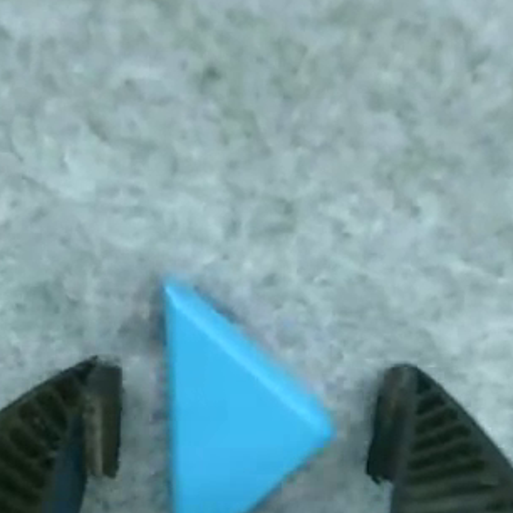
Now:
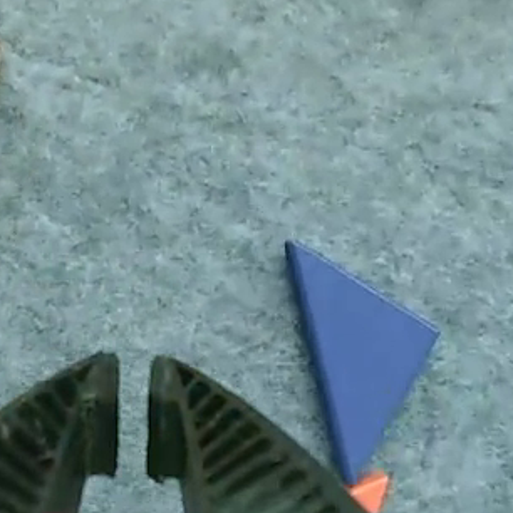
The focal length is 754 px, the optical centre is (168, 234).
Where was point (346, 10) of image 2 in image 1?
[461, 200]
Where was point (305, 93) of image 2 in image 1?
[367, 361]
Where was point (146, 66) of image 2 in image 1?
[68, 322]
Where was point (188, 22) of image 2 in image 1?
[144, 236]
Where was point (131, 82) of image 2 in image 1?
[42, 354]
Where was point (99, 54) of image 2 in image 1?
out of view
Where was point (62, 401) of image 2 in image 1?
on the gripper
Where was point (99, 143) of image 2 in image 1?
out of view
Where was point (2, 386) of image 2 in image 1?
out of view
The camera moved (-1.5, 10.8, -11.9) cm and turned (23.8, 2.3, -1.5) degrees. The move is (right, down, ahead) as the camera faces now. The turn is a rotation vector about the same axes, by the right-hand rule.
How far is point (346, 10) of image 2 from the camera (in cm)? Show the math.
Match in image 1: (461, 200)
Lens distortion: small
With the camera's turn undone = (461, 200) rotated by (-23.8, -2.3, 1.5) degrees = (443, 533)
Shift in y = 533 − 10 = 523 px
Pixels from centre = 533 − 234 = 299 px
Depth = (focal length × move down − pixels from centre × move ahead) ÷ shift = (754 × 10.8 − 299 × (-11.9)) ÷ 523 = (8143.2 − (-3558.1)) ÷ 523 = 11701.3 ÷ 523 = 22.4 cm
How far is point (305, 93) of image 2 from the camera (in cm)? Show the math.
Match in image 1: (367, 361)
Lens distortion: small
With the camera's turn undone = (367, 361) rotated by (-23.8, -2.3, 1.5) degrees = (359, 733)
Shift in y = 733 − 93 = 640 px
Pixels from centre = 733 − 234 = 499 px
Depth = (focal length × move down − pixels from centre × move ahead) ÷ shift = (754 × 10.8 − 499 × (-11.9)) ÷ 640 = (8143.2 − (-5938.1)) ÷ 640 = 14081.3 ÷ 640 = 22.0 cm
